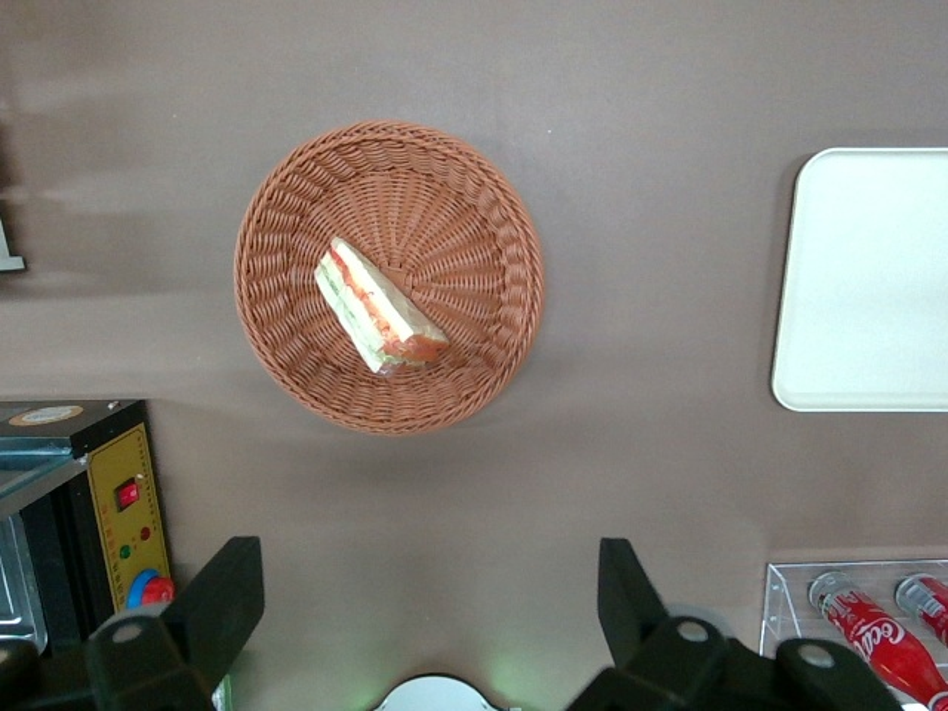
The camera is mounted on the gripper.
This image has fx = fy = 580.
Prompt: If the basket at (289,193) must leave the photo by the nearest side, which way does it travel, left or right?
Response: left

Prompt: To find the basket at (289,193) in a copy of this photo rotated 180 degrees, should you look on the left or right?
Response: right

